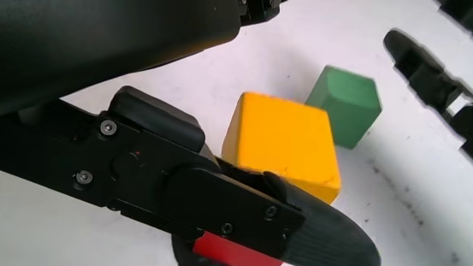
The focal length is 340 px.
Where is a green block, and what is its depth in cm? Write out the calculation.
Position in the image: (347, 103)
Opposite edges: (314, 85), (372, 124)
Size in the image = √((372 - 314)² + (124 - 85)²) = 70 px
Actual size ≈ 5.9 cm
Distance = focal length × actual size / size in the image = 340 × 5.9 / 70 = 28.7 cm
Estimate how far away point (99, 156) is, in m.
0.081
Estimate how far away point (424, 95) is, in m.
0.272
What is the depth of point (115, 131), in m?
0.081
